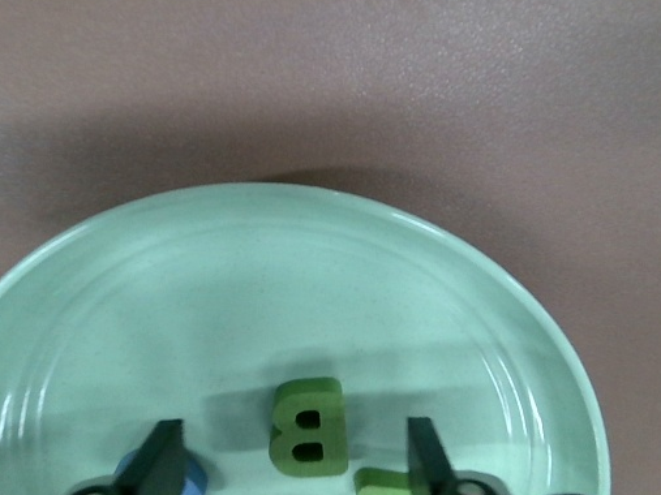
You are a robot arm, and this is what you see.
fingertip line-up move for the pale green plate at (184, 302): left: 3.2 centimeters / up: 4.6 centimeters
